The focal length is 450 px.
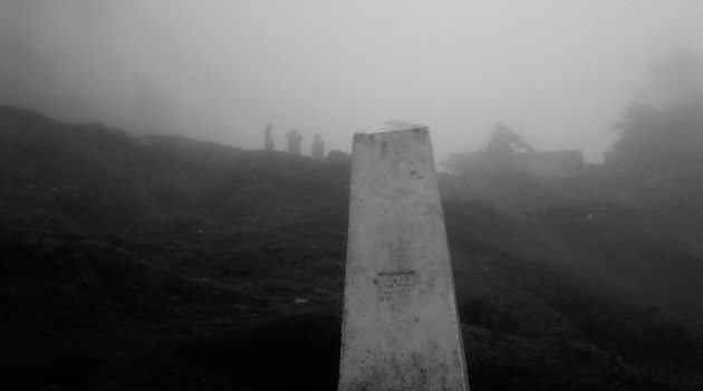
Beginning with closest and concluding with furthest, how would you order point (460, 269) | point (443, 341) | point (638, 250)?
point (443, 341)
point (460, 269)
point (638, 250)

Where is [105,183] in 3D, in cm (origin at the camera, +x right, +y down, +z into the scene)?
(-1281, -61, 2352)

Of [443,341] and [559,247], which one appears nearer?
[443,341]

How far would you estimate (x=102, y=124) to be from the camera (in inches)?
1375

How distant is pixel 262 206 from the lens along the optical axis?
24.5 metres

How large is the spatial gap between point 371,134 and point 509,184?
3504cm

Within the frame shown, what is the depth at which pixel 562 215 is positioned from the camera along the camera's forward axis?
26.9 metres

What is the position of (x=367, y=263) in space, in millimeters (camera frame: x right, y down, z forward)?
(130, 542, 3623)

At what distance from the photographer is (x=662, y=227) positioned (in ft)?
85.8

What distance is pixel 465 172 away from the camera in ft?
139

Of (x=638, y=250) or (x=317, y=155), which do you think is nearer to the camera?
(x=638, y=250)

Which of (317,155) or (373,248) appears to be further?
(317,155)

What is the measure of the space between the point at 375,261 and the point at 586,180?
41927mm

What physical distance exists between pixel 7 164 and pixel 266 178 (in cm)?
1347

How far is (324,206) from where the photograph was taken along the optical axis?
23.8m

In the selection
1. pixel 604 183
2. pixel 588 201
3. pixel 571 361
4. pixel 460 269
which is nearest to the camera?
pixel 571 361

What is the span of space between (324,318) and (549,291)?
33.5 feet

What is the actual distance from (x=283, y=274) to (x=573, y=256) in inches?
581

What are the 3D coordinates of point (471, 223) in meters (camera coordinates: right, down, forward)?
(6.21, 1.47, 23.36)

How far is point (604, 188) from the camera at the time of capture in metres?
37.3

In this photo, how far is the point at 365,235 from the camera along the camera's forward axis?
3.71m

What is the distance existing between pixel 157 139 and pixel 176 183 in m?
10.9

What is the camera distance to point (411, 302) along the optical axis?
3445 millimetres
